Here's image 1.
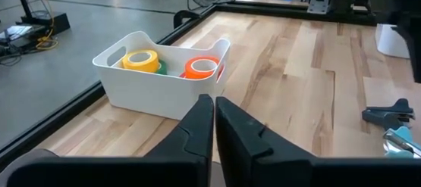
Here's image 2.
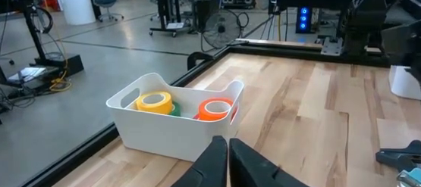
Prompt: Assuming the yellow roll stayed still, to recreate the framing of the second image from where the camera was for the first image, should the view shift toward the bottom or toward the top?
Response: toward the top

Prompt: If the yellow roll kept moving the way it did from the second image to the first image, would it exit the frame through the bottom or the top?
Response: the top

